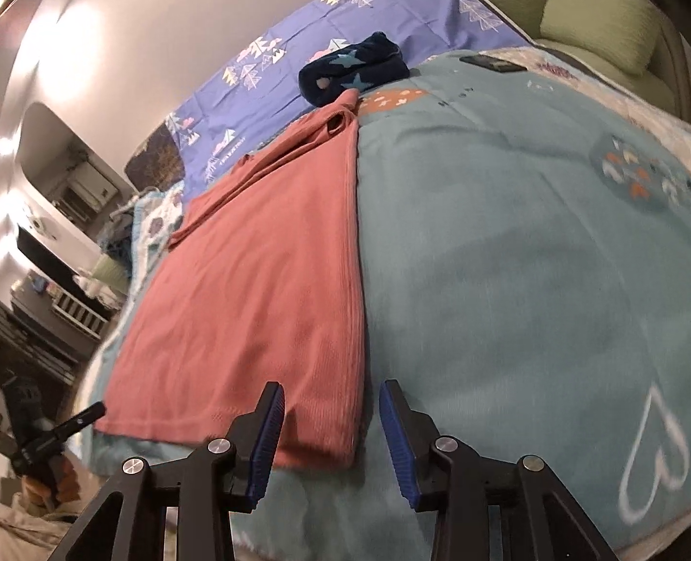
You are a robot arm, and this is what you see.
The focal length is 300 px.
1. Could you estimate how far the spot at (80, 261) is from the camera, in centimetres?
Around 230.4cm
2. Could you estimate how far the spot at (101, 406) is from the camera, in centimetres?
Around 23.3cm
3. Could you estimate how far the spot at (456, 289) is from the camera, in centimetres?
Around 12.6cm
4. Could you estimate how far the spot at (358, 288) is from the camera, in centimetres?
Around 15.0cm
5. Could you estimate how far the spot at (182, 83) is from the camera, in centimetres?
Around 115.7cm
